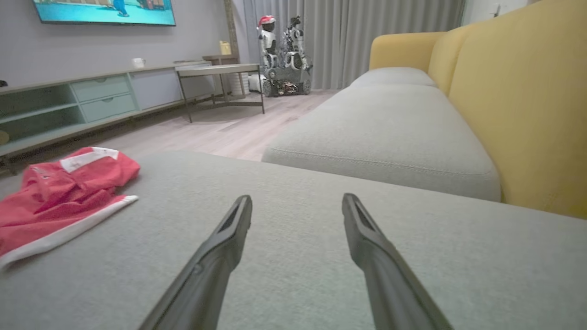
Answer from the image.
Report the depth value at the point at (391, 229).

The camera is separated from the point at (391, 229) by 23.7 cm.

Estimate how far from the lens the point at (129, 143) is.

From the look of it, the point at (129, 143) is 175.3 cm from the camera.

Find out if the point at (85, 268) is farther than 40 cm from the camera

Nope

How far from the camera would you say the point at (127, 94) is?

Looking through the camera, the point at (127, 94) is about 188.5 cm away.

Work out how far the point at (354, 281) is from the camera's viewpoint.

The camera sees the point at (354, 281) at a depth of 18.5 cm.

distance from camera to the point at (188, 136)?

In camera coordinates, the point at (188, 136) has a depth of 178.7 cm.

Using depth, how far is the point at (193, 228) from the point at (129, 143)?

Measured in 3D, the distance from the point at (193, 228) to the point at (129, 143) is 194.1 cm.

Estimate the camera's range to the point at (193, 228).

The depth of the point at (193, 228) is 25.6 cm.

